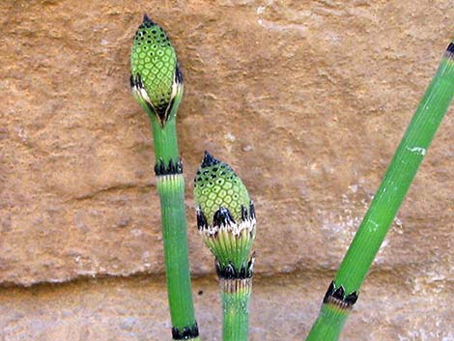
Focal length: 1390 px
What width must the gripper clear to close on the horsetail cone located at (225, 216)?
0.012 m.
Compute the norm of the vector from the plant stem joint located at (236, 271) to the horsetail cone located at (225, 216).
0.013 m.
What does the horsetail cone located at (225, 216) measure lengthwise?
0.026 m.
